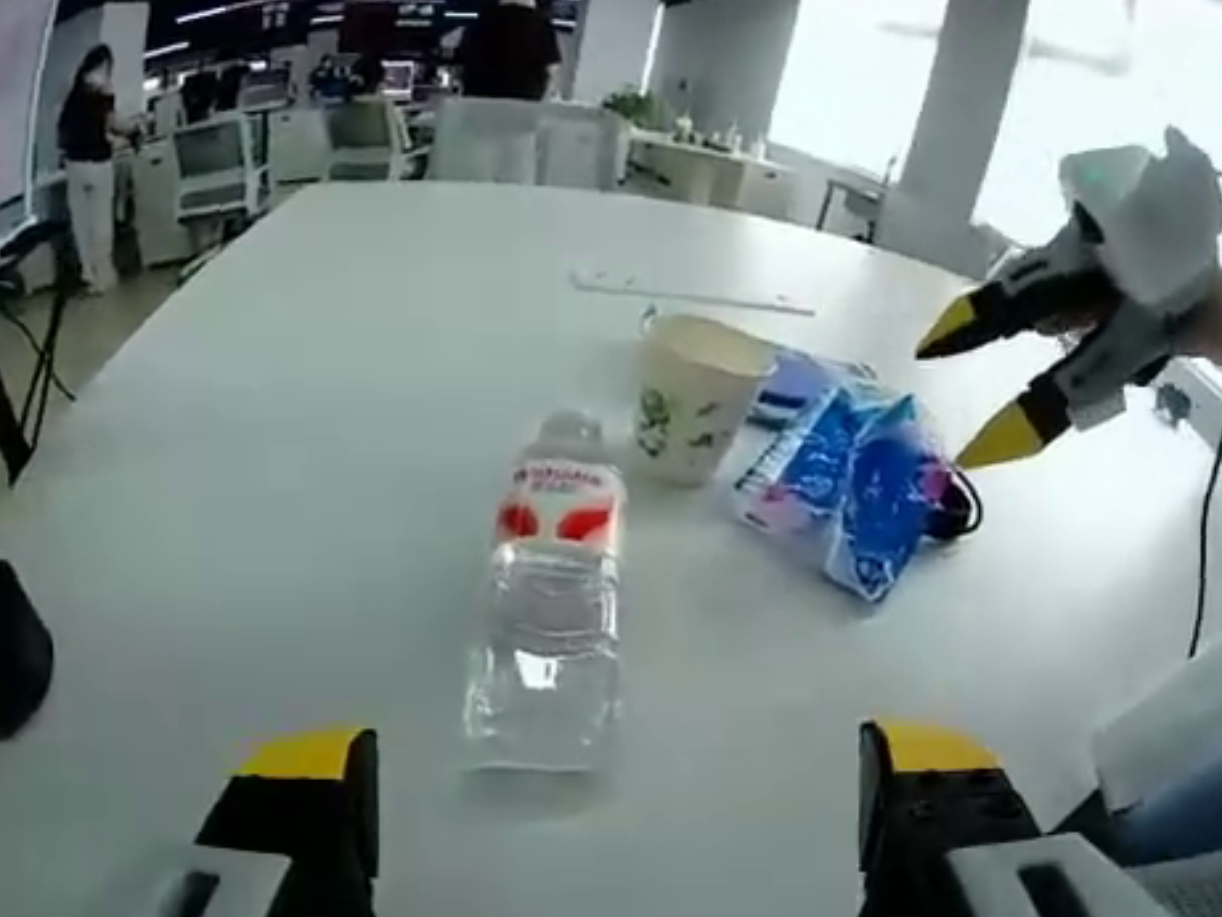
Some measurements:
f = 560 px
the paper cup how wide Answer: 6.1 cm
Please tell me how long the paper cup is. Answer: Probably 9.8 cm.
